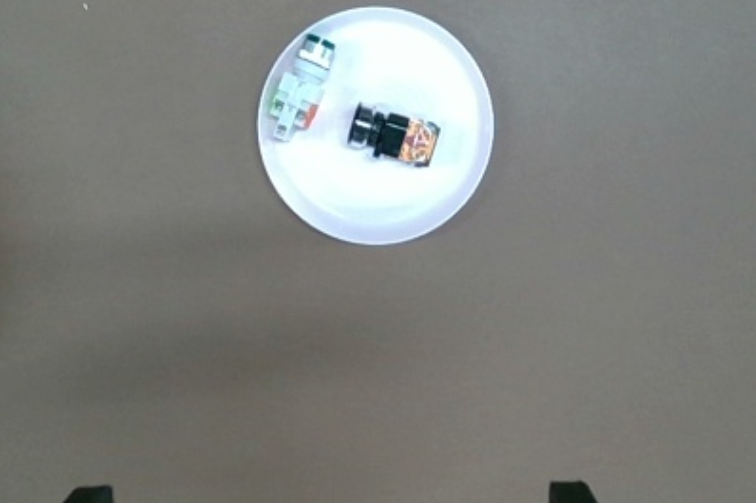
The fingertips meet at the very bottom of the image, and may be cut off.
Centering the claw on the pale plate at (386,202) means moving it 2.0 cm right and 3.2 cm up.
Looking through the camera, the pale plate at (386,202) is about 60.2 cm away.
